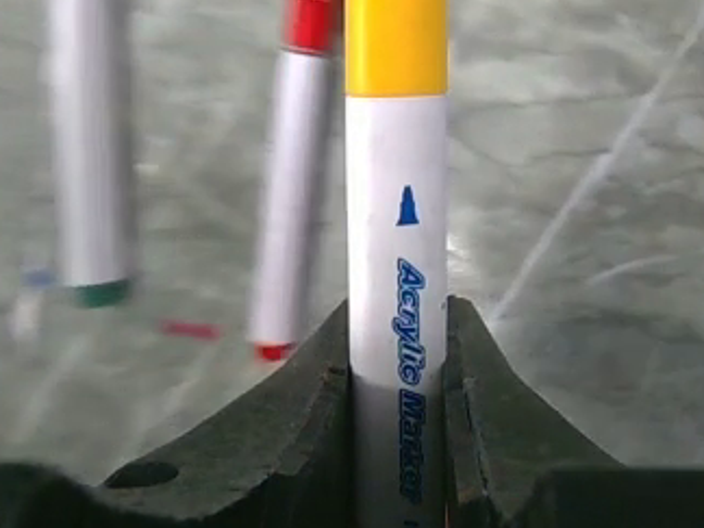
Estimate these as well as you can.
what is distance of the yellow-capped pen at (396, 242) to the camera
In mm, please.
106

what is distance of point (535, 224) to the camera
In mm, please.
181

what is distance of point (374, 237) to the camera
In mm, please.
106

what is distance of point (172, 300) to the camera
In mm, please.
218

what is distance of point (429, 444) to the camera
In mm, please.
113

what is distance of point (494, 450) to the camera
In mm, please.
83

